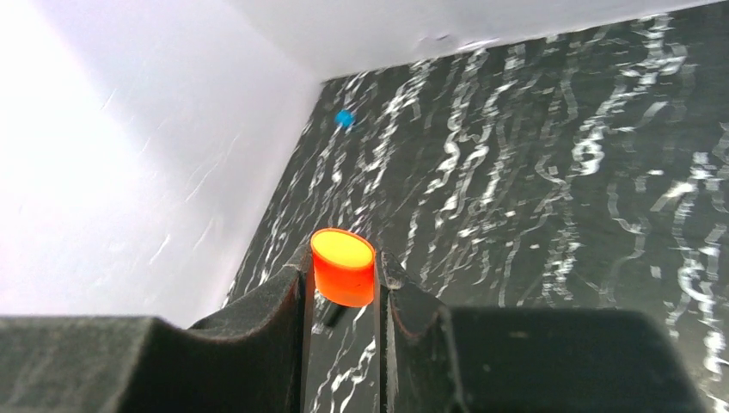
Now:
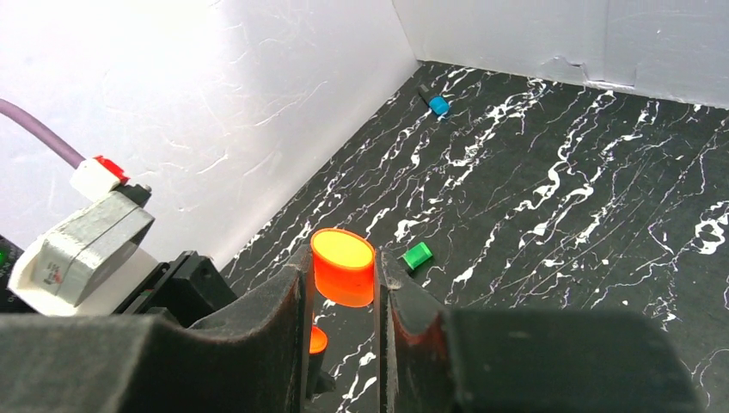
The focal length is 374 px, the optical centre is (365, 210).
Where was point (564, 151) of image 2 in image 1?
[455, 121]
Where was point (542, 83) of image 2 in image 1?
[425, 63]
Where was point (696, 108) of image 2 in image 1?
[551, 39]
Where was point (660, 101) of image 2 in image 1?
[524, 43]
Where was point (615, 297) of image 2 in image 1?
[525, 244]
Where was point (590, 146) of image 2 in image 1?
[474, 108]
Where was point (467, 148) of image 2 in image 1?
[375, 150]
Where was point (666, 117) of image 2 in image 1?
[531, 56]
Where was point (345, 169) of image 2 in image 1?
[283, 209]
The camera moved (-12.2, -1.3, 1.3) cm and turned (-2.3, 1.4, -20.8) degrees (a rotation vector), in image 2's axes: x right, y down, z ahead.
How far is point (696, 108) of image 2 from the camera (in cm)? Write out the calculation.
In image 1: (551, 39)
Lens distortion: small
Corrected for the turn = (551, 39) rotated by (2.3, -1.4, 20.8) degrees = (594, 100)
Shift in x = 594 - 696 = -102 px
Pixels from centre = 594 - 365 = 229 px
Depth = (focal length · move right - pixels from centre · move ahead) / shift = (374 · (-12.2) - 229 · 1.3) / (-102) = (-4562.8 - 297.7) / (-102) = -4860.5 / (-102) = 47.7 cm
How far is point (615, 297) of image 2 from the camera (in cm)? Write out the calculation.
In image 1: (525, 244)
Lens distortion: small
Corrected for the turn = (525, 244) rotated by (2.3, -1.4, 20.8) degrees = (494, 281)
Shift in x = 494 - 615 = -121 px
Pixels from centre = 494 - 365 = 129 px
Depth = (focal length · move right - pixels from centre · move ahead) / shift = (374 · (-12.2) - 129 · 1.3) / (-121) = (-4562.8 - 167.7) / (-121) = -4730.5 / (-121) = 39.1 cm
